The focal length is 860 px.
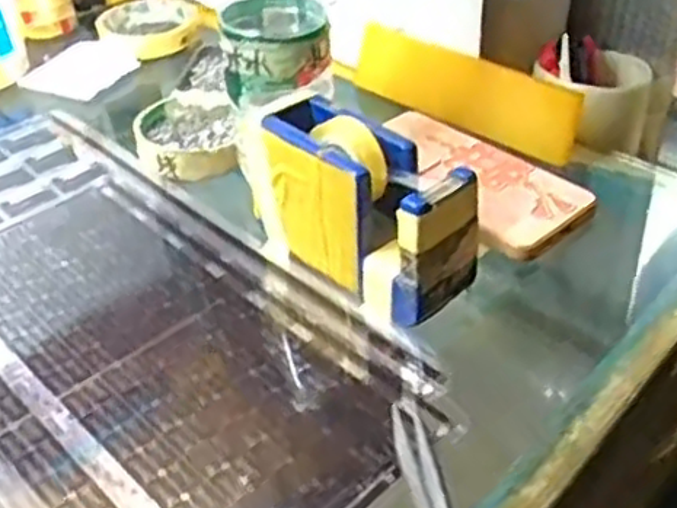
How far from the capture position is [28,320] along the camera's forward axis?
1.513ft

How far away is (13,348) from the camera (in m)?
0.445

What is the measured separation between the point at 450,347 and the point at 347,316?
28.6 cm

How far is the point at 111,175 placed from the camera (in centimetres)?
56.8

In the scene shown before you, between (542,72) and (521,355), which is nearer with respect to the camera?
(542,72)

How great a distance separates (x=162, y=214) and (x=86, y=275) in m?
0.068

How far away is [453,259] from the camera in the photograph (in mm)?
423

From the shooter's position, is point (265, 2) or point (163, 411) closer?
point (163, 411)

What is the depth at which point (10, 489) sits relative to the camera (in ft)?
1.236

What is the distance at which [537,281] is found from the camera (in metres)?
0.661

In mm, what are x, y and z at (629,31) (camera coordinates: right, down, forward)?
(217, -166, 620)

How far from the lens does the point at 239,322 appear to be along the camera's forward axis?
45.0 cm

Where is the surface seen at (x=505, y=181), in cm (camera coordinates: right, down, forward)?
(10.4, -4.5, 52.7)

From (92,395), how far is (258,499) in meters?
0.104

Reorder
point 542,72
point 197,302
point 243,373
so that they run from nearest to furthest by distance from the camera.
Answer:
point 243,373 < point 197,302 < point 542,72

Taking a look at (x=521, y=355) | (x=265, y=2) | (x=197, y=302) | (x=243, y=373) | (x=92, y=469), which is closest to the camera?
(x=92, y=469)

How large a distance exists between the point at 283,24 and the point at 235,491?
0.962 feet

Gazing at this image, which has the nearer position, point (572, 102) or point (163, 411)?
point (163, 411)

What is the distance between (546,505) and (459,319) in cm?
34.3

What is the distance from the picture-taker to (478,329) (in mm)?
695

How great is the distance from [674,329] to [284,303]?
0.677ft

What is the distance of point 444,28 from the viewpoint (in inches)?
23.99

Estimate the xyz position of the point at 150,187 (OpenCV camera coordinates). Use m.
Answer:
(-0.121, -0.044, 0.558)
